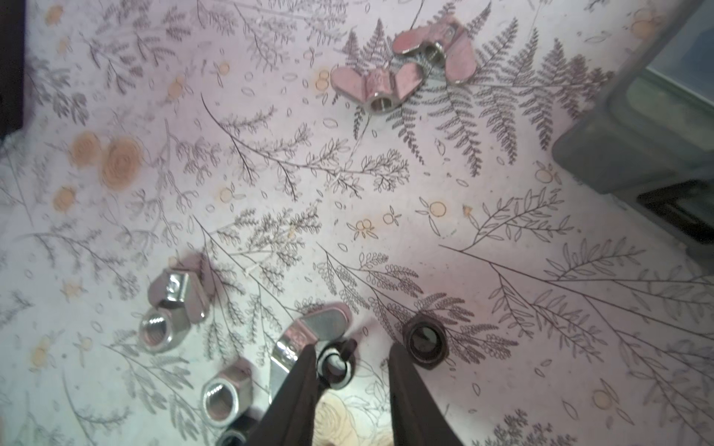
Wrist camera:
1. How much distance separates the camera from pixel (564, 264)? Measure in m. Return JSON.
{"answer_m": 0.124}
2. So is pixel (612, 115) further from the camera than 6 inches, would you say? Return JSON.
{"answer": false}
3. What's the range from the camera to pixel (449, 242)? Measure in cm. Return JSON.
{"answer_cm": 13.6}
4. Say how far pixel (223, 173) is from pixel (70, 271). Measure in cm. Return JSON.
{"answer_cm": 13.6}
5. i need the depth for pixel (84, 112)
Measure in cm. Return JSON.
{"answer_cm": 20.7}
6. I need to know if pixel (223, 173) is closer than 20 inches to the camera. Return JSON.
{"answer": true}
